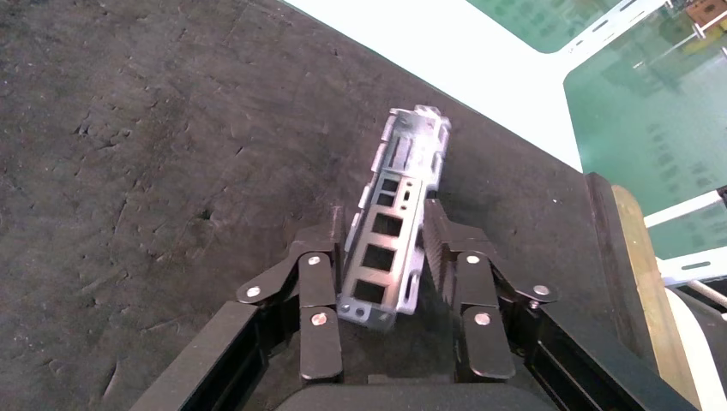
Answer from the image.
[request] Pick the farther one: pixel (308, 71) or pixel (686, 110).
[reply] Pixel (686, 110).
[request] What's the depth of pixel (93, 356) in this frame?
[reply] 126 mm.
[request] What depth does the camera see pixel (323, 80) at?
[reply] 243 mm.
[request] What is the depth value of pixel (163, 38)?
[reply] 198 mm.
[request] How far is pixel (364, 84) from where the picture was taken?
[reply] 262 mm.
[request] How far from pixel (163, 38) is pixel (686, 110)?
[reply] 3790 mm.
